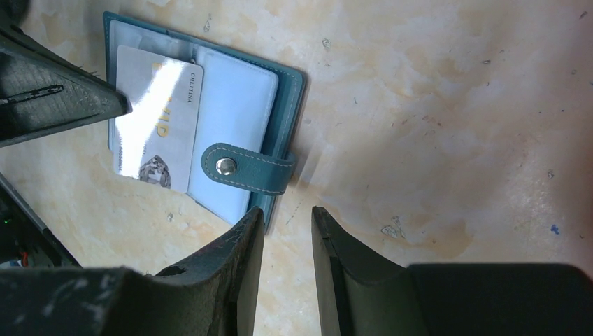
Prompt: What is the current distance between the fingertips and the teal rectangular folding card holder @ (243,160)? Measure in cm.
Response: ~3.3 centimetres

